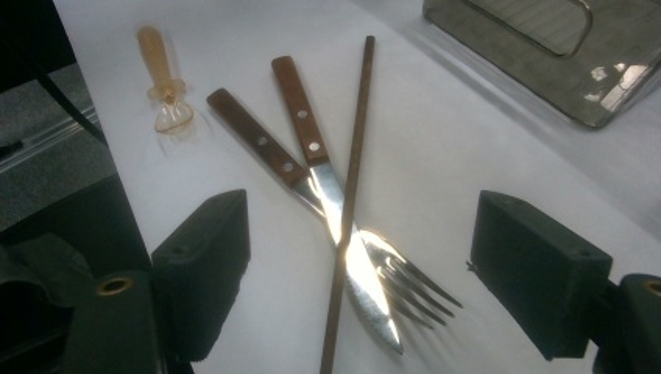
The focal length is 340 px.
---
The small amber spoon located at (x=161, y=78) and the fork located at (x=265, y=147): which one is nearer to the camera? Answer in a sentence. Comparing how far the small amber spoon located at (x=161, y=78) and the fork located at (x=265, y=147) are from the camera, the nearer is the fork.
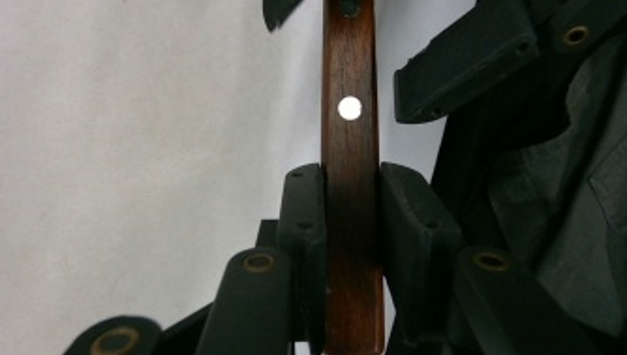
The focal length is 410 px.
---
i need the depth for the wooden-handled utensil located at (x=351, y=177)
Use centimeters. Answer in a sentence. The depth of the wooden-handled utensil located at (x=351, y=177) is 8.9cm.
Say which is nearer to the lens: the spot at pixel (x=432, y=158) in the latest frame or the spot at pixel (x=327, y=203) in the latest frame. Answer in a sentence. For the spot at pixel (x=432, y=158) in the latest frame versus the spot at pixel (x=327, y=203) in the latest frame, closer to the camera is the spot at pixel (x=327, y=203) in the latest frame.
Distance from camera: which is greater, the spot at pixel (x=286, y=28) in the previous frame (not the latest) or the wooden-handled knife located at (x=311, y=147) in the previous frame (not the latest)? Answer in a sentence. Of the spot at pixel (x=286, y=28) in the previous frame (not the latest) and the wooden-handled knife located at (x=311, y=147) in the previous frame (not the latest), the camera is farther from the spot at pixel (x=286, y=28) in the previous frame (not the latest).
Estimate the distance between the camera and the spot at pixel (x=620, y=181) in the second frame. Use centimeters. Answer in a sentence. From where the picture was taken, the spot at pixel (x=620, y=181) in the second frame is about 21.9cm away.
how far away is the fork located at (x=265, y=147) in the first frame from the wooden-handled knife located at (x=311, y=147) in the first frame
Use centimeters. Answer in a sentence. The distance from the wooden-handled knife located at (x=311, y=147) in the first frame to the fork located at (x=265, y=147) in the first frame is 2.8cm.
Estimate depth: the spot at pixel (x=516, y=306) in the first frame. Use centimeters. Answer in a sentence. The picture puts the spot at pixel (x=516, y=306) in the first frame at a depth of 8.1cm.
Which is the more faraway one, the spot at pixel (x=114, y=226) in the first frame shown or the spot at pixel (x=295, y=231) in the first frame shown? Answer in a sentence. In terms of distance to the camera, between the spot at pixel (x=114, y=226) in the first frame shown and the spot at pixel (x=295, y=231) in the first frame shown the larger belongs to the spot at pixel (x=114, y=226) in the first frame shown.
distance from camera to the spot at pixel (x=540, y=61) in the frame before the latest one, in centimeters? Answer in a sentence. The spot at pixel (x=540, y=61) in the frame before the latest one sits 19.6cm from the camera.
